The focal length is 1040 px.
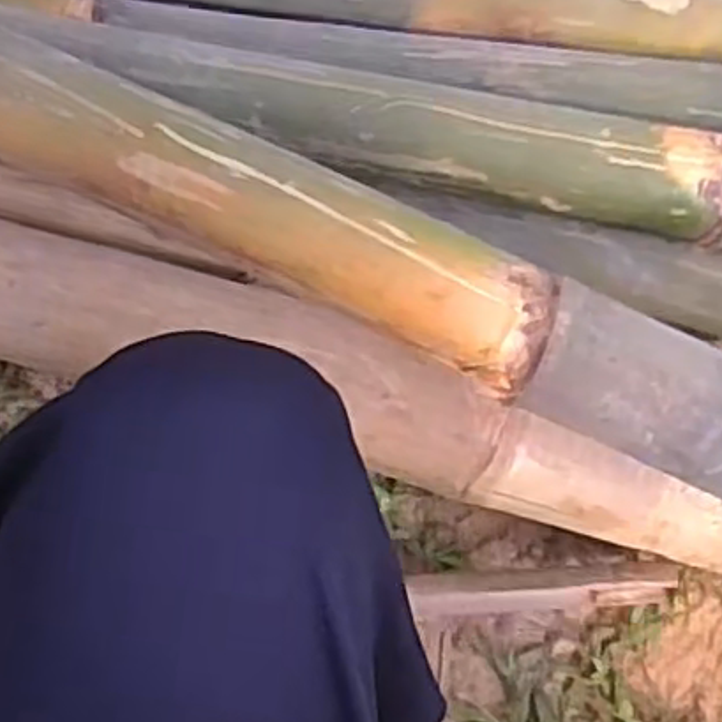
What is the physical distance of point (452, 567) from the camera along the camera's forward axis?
678mm

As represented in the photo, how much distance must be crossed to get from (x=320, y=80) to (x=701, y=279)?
256 mm

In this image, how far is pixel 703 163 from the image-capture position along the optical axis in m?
0.624

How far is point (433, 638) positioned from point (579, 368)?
0.816 ft

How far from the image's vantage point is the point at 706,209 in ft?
2.056

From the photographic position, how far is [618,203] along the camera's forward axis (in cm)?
62.9

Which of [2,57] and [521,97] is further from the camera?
[521,97]

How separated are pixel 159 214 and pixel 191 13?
23.2cm

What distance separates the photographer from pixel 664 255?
0.659 metres

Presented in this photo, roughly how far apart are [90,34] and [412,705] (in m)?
0.411

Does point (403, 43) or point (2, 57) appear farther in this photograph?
point (403, 43)

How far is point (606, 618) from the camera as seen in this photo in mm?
676

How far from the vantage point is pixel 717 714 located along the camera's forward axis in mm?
662

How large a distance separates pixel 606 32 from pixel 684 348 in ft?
0.834

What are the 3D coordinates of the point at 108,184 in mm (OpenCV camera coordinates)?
(-123, -86, 493)

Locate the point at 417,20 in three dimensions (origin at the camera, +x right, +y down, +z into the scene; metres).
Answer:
(0.034, -0.218, 0.674)

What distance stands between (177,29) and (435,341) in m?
0.285

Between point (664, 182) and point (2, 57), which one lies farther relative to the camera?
point (664, 182)

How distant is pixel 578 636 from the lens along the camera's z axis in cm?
67.6

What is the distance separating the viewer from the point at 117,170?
490 millimetres

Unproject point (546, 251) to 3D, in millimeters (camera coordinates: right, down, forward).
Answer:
(110, -67, 662)
